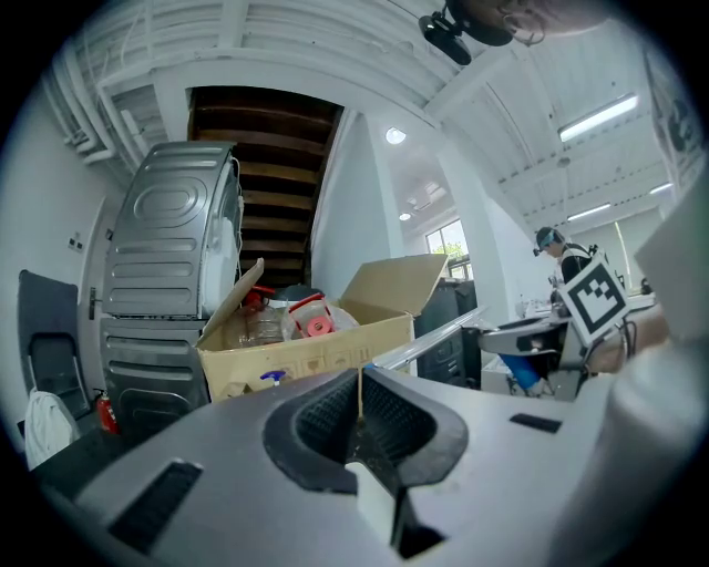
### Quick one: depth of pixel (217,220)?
Roughly 58.6 cm.

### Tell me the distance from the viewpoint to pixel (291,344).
I'd estimate 32.0 cm.

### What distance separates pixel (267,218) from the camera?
That's 167.5 cm.

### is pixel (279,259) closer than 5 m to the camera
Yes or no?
Yes

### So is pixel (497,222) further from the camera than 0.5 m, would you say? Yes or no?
Yes

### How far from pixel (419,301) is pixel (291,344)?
Straight line: 37.5 cm.

